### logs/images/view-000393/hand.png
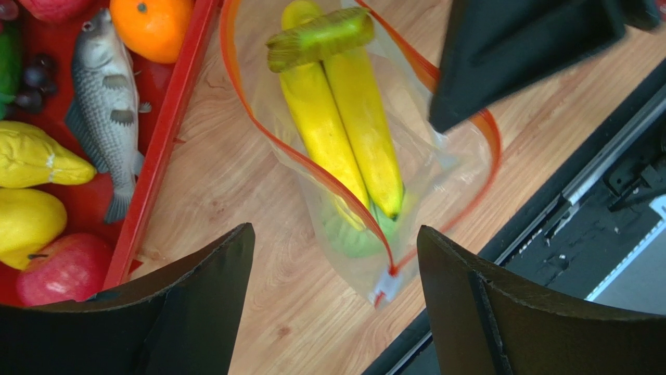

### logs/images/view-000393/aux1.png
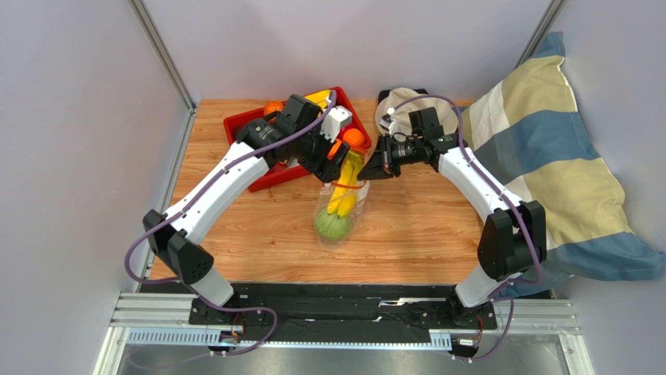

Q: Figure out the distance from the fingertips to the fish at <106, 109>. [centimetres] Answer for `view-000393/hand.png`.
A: around 28.9 centimetres
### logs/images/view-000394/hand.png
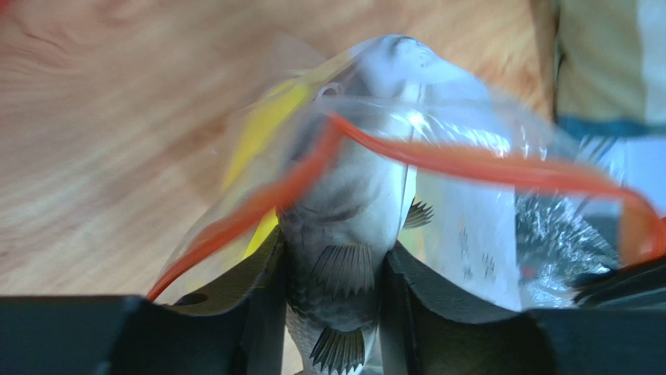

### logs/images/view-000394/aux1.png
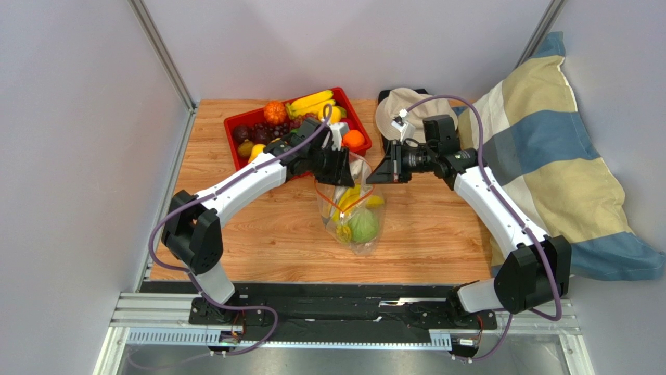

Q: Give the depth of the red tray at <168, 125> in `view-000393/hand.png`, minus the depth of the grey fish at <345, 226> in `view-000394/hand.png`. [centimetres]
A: 18.5 centimetres
